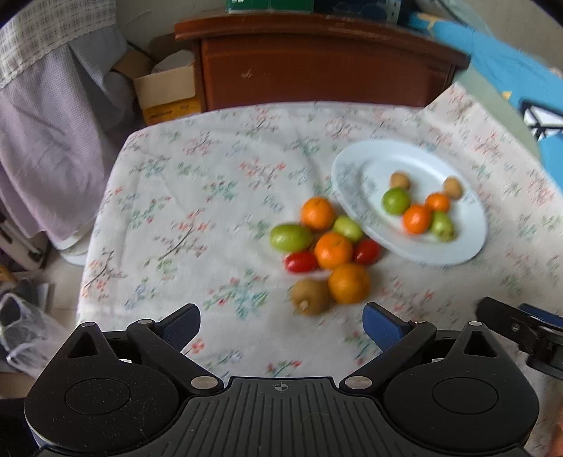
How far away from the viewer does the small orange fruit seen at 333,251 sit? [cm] About 21.6 centimeters
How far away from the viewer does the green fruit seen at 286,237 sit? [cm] About 22.1 centimeters
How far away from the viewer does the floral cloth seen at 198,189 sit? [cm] About 28.1 centimeters
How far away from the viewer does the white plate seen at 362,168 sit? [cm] About 30.3 centimeters
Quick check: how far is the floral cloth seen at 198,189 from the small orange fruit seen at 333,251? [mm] About 166 millimeters
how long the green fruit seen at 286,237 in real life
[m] About 0.038 meters
